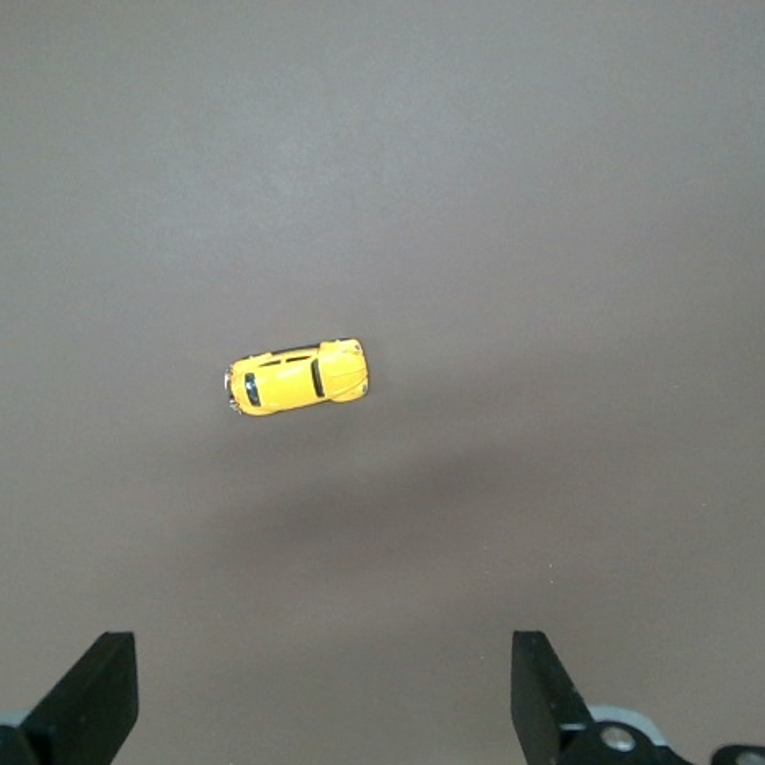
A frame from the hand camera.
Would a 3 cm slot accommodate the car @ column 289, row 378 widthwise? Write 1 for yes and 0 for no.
0
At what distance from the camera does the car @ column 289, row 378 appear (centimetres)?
47.1 cm
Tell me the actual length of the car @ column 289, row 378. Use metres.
0.108 m
